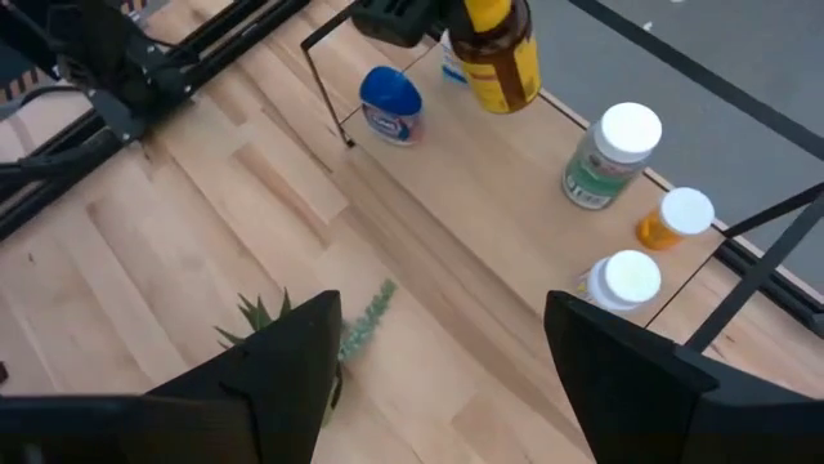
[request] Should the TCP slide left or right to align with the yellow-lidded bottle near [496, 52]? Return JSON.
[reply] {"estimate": "right"}
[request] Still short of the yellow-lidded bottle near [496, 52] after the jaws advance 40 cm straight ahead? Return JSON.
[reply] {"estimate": false}
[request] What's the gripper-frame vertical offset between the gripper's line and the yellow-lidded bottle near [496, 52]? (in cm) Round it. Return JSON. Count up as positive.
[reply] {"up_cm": 8}
